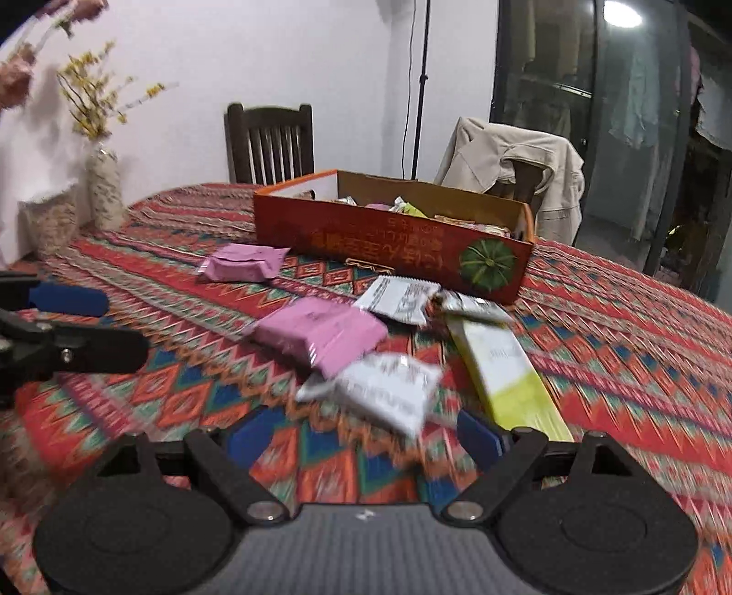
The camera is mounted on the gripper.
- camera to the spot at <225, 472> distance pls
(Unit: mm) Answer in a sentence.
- The range from the camera to the spot at <225, 472> is 68 millimeters.
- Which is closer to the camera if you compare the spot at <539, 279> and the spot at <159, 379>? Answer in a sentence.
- Of the spot at <539, 279> and the spot at <159, 379>, the shallower in depth is the spot at <159, 379>.
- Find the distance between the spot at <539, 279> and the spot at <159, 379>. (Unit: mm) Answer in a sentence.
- The real-world distance between the spot at <539, 279> and the spot at <159, 379> is approximately 424 millimeters.
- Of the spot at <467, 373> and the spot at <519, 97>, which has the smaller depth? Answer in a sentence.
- The nearer to the camera, of the spot at <467, 373> and the spot at <519, 97>, is the spot at <467, 373>.
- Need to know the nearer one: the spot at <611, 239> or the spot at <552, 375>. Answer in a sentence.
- When the spot at <611, 239> and the spot at <552, 375> are compared by distance to the camera, the closer is the spot at <552, 375>.
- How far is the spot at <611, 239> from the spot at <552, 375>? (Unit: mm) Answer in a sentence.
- The actual distance between the spot at <611, 239> and the spot at <552, 375> is close to 2025 millimeters.
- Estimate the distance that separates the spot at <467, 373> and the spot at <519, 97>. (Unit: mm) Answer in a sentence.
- The 3D distance between the spot at <467, 373> and the spot at <519, 97> comes to 1972 millimeters.
